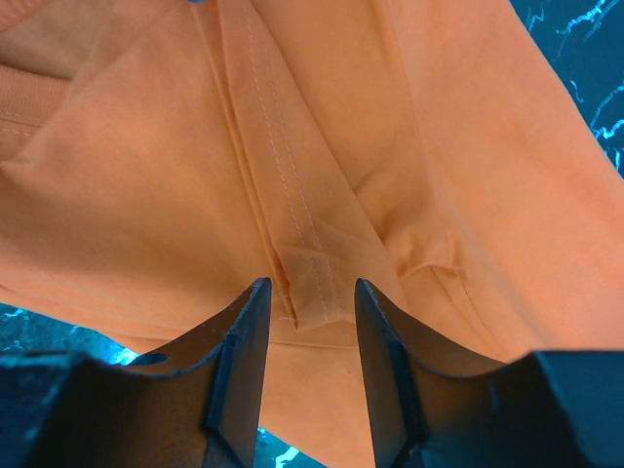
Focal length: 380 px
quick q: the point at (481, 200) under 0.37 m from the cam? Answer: Yes.
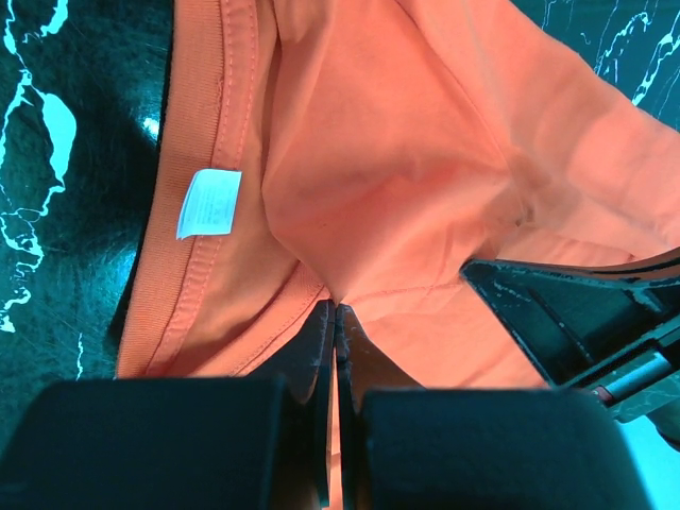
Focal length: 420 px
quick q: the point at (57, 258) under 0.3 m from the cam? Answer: Yes.
